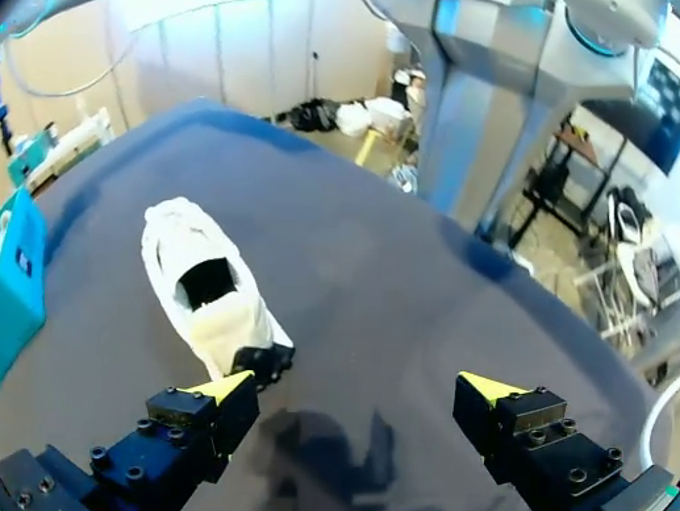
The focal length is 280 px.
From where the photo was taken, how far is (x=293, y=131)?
227.6 cm

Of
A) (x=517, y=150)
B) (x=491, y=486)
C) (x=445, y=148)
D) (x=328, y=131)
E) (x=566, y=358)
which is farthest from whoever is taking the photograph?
(x=328, y=131)

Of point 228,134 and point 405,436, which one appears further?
point 228,134

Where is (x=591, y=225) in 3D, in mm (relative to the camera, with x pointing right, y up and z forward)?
(2244, 312, 1732)

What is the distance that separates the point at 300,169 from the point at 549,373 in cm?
51.9

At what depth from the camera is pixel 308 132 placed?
2290mm

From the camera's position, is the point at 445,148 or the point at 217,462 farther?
the point at 445,148

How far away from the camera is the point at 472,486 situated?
181 mm

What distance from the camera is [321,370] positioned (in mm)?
266

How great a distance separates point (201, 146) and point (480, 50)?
629 mm

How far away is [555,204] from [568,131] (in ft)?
4.578

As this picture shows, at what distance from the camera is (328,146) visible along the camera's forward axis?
213.6 centimetres

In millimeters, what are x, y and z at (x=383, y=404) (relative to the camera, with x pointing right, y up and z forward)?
(41, -147, 244)

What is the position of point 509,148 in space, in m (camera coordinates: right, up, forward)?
(0.411, 0.272, 0.556)

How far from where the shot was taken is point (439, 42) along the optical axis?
0.450m

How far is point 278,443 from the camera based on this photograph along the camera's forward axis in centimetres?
21.4

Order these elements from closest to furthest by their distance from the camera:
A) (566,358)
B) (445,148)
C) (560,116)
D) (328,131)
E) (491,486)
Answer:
(491,486) → (566,358) → (560,116) → (445,148) → (328,131)

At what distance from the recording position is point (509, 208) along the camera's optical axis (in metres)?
0.747

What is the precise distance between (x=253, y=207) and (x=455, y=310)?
0.333 m

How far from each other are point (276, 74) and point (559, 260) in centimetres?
262.0

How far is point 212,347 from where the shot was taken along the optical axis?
0.183 metres

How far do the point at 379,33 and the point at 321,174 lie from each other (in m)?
2.619
